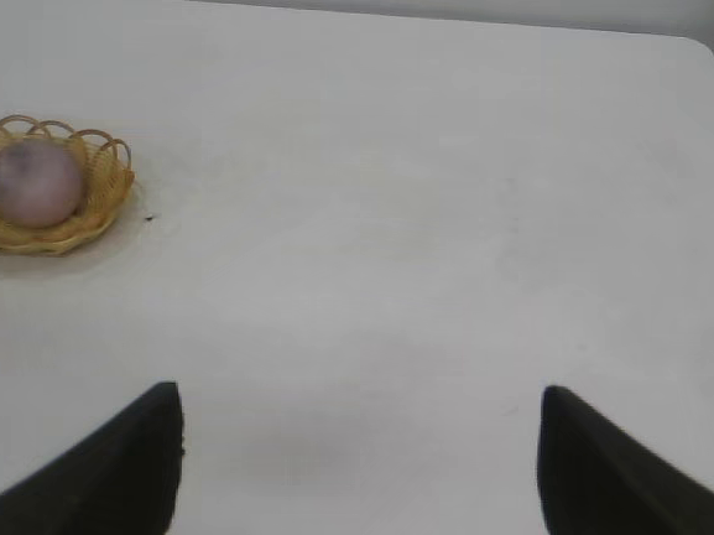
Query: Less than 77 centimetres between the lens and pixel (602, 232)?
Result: Yes.
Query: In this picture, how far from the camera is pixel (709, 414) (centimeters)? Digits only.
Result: 36.2
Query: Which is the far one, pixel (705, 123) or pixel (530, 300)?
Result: pixel (705, 123)
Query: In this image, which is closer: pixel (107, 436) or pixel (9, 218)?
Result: pixel (107, 436)
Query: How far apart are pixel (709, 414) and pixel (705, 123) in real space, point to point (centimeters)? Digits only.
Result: 28.8
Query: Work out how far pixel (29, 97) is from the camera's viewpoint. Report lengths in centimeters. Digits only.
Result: 55.8
